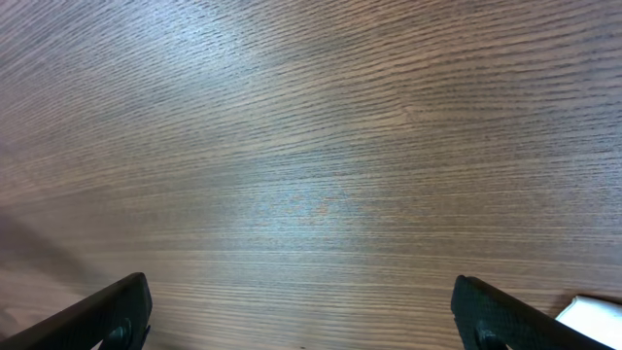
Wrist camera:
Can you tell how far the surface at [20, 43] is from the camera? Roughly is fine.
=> 218 millimeters, roughly.
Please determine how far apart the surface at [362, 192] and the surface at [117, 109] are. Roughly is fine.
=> Best guess: 181 millimeters.
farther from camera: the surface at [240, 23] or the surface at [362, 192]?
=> Looks like the surface at [362, 192].
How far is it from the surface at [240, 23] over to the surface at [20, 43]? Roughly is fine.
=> They're about 174 millimeters apart.
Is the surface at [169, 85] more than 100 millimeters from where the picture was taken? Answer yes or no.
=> yes
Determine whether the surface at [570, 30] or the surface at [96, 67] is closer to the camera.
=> The surface at [570, 30] is closer.
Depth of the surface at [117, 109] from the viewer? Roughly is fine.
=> It's 223 millimeters away.
